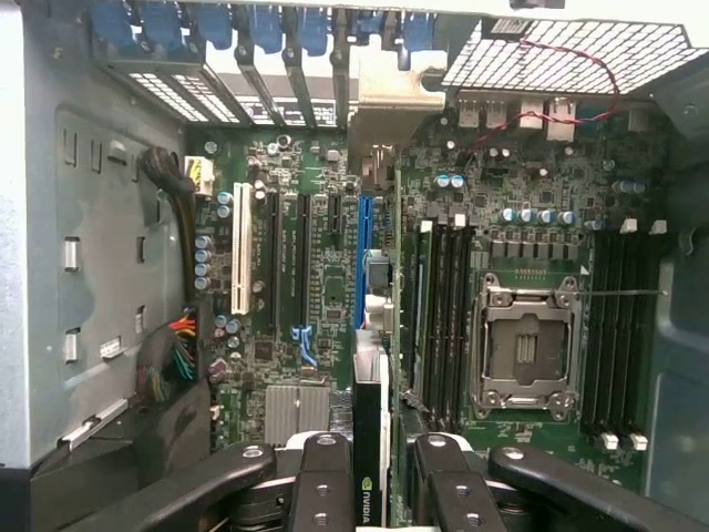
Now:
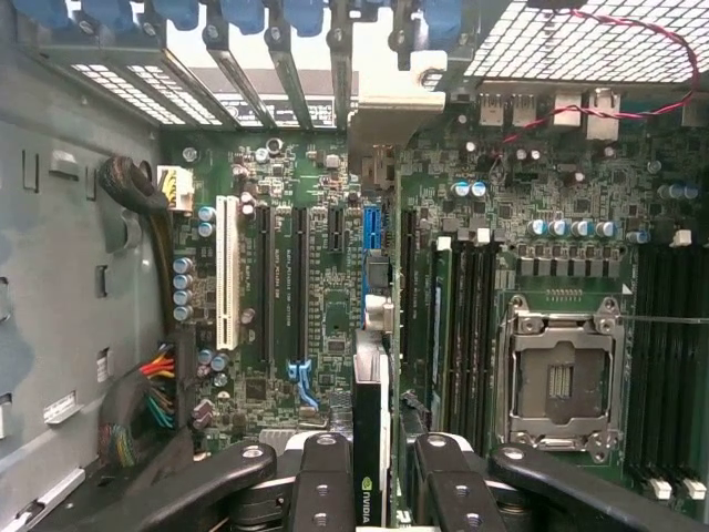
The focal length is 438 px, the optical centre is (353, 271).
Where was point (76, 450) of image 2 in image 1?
[121, 384]
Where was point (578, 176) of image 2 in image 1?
[542, 172]
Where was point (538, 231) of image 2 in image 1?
[508, 218]
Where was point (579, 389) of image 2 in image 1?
[543, 356]
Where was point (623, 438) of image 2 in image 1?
[579, 399]
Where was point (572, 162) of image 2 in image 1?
[538, 160]
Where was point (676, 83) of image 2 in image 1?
[621, 95]
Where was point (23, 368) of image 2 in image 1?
[88, 310]
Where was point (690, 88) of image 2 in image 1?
[634, 99]
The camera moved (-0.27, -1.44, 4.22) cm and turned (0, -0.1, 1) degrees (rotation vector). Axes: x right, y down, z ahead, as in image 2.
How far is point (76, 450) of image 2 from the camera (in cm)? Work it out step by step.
In image 1: (121, 384)
Lens distortion: small
Corrected for the turn = (121, 384) rotated by (0, 0.1, -1) degrees = (124, 388)
Shift in y = 388 - 450 = -62 px
Pixels from centre = 388 - 271 = 117 px
Depth = (focal length · move down - pixels from centre · move ahead) / shift = (438 · (-1.44) - 117 · 4.22) / (-62) = (-630.72 - 493.74) / (-62) = -1124.46 / (-62) = 18.1 cm
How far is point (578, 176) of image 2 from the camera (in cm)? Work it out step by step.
In image 1: (542, 172)
Lens distortion: small
Corrected for the turn = (542, 172) rotated by (0, 0.1, -1) degrees = (541, 169)
Shift in x = 541 - 578 = -37 px
Pixels from centre = 541 - 353 = 188 px
Depth = (focal length · move right - pixels from centre · move ahead) / shift = (438 · (-0.27) - 188 · 4.22) / (-37) = (-118.26 - 793.36) / (-37) = -911.62 / (-37) = 24.6 cm
